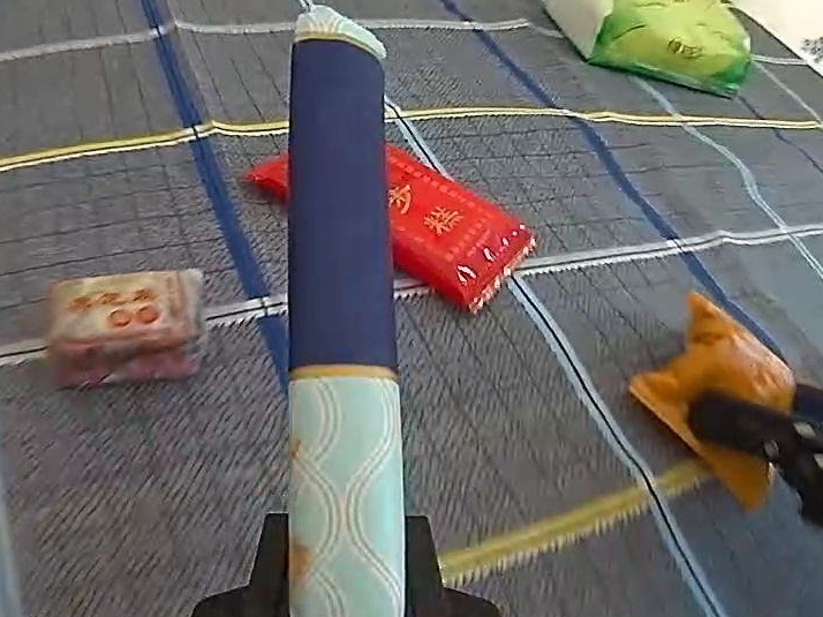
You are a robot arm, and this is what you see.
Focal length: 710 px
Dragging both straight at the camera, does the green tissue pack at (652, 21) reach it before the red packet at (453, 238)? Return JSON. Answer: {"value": "no"}
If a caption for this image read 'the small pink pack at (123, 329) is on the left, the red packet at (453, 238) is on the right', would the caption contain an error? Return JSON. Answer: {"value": "no"}
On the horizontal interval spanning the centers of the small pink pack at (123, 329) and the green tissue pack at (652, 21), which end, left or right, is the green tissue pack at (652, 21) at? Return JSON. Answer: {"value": "right"}
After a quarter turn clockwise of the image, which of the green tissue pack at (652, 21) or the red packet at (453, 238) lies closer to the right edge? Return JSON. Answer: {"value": "the green tissue pack"}
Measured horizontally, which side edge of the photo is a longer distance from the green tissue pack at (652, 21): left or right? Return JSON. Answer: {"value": "left"}
